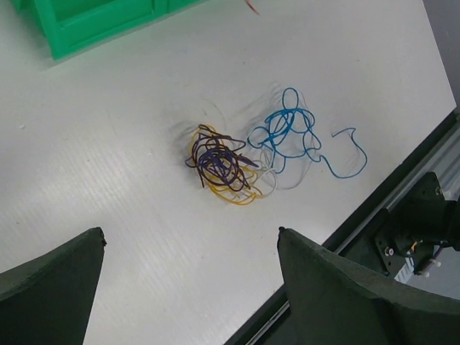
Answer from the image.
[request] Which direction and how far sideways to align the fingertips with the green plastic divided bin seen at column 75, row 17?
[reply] From here, 9.4 cm to the left.
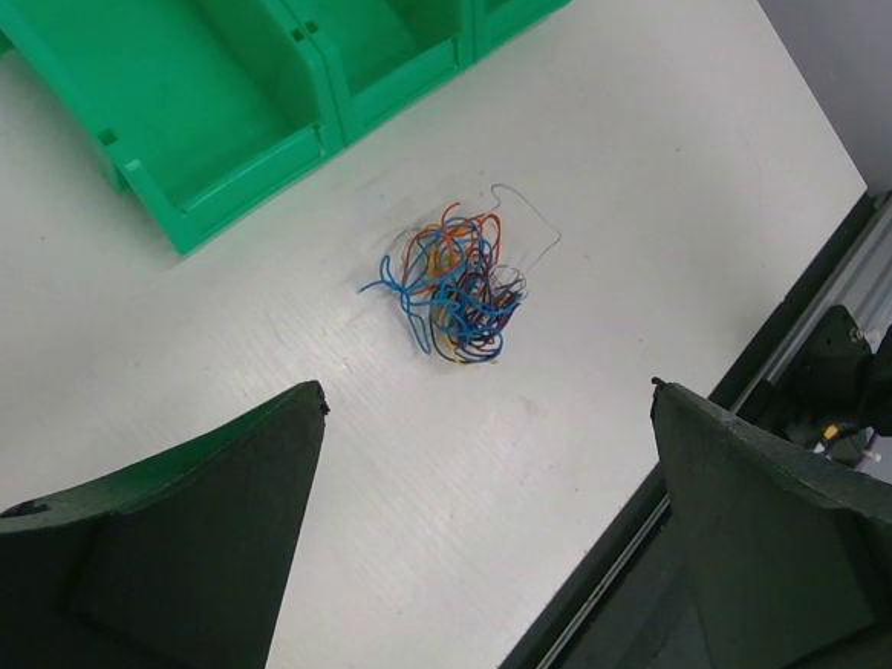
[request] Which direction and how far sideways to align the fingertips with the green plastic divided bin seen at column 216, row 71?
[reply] From here, 17.2 cm to the left.
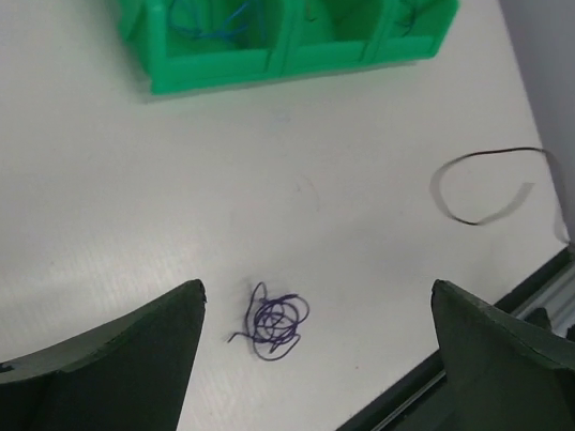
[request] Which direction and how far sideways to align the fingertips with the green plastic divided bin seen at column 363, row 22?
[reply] From here, 4.4 cm to the right.
